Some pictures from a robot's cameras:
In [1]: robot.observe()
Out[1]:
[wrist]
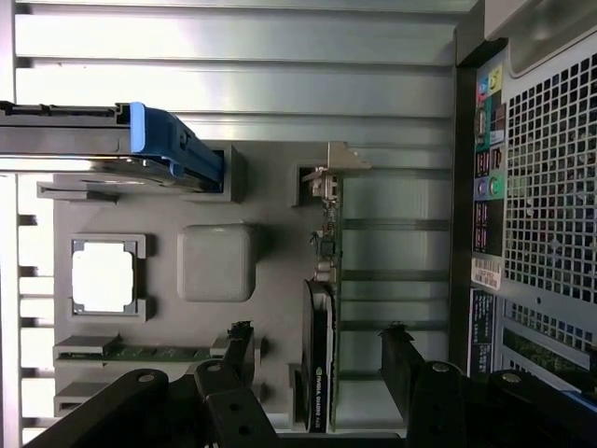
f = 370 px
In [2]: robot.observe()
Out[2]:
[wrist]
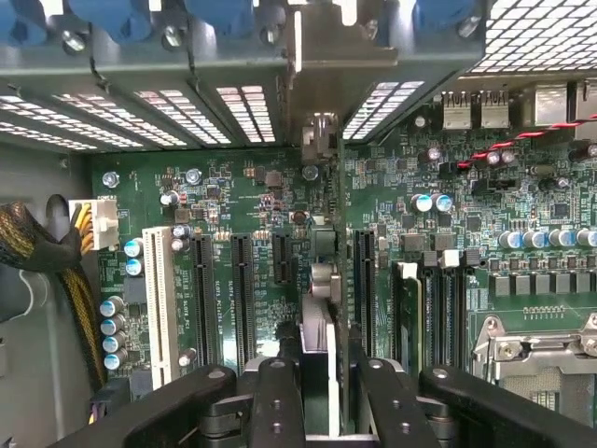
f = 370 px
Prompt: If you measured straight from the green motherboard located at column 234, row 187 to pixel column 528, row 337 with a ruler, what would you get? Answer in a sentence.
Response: As the crow flies, the green motherboard located at column 234, row 187 to pixel column 528, row 337 is 6.7 inches.

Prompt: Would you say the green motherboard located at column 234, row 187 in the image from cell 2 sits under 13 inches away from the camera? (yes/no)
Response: Yes

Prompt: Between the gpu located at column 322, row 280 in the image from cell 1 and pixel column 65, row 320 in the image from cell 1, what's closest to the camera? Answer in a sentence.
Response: Of the gpu located at column 322, row 280 in the image from cell 1 and pixel column 65, row 320 in the image from cell 1, the lower depth value goes to the gpu located at column 322, row 280 in the image from cell 1.

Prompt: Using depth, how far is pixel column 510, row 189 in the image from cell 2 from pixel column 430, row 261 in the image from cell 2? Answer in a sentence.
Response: Pixel column 510, row 189 in the image from cell 2 and pixel column 430, row 261 in the image from cell 2 sit about 2.4 inches from each other.

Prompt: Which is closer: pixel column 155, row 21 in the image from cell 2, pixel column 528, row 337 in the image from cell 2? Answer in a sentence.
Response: Looking at pixel column 155, row 21 in the image from cell 2 and pixel column 528, row 337 in the image from cell 2, what sits nearer the lens is pixel column 155, row 21 in the image from cell 2.

